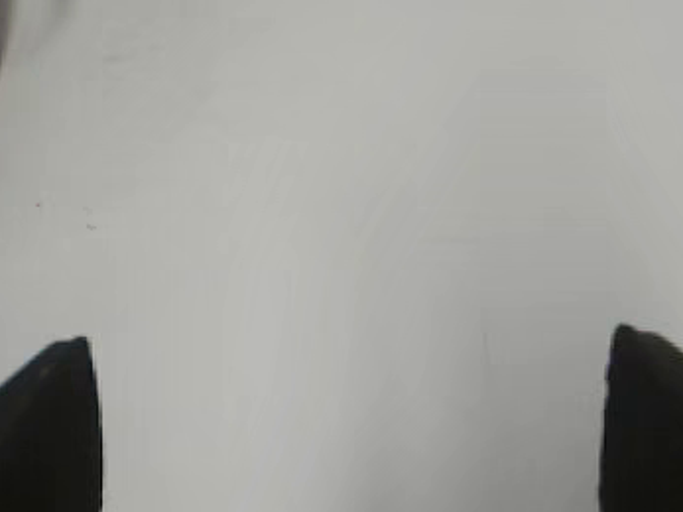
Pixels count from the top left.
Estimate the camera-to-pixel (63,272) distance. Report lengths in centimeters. About 40.7 cm
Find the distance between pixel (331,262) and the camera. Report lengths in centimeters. About 39.6 cm
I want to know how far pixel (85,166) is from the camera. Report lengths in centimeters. About 43.5 cm
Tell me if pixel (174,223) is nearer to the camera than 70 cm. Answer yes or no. Yes
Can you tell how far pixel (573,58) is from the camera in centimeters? About 43.9 cm
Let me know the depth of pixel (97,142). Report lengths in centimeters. About 44.2 cm
